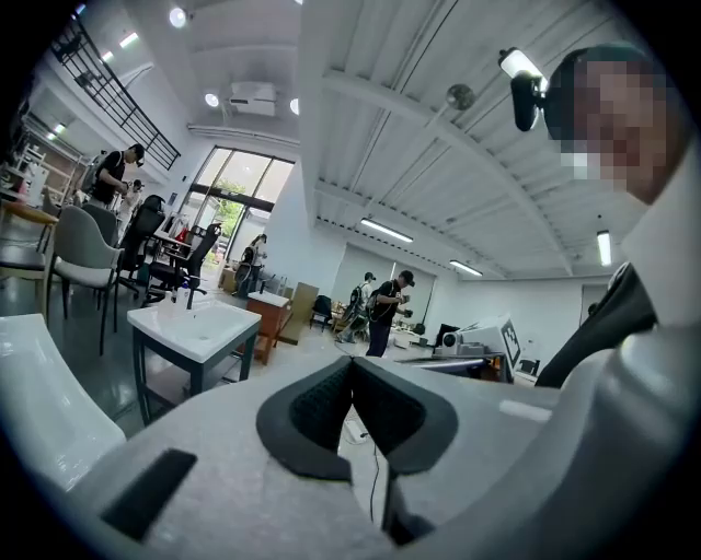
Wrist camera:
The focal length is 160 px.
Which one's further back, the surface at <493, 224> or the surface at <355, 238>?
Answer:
I think the surface at <355, 238>.
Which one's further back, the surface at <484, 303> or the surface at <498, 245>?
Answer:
The farther one is the surface at <484, 303>.
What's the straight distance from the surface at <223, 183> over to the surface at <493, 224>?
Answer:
Approximately 733 cm.
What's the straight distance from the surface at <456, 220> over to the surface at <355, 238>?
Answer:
It's about 293 cm.
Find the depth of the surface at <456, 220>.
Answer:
Approximately 268 cm.
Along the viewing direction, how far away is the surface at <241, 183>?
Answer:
442 cm, roughly.
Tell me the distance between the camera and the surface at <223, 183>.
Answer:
It's about 426 cm away.
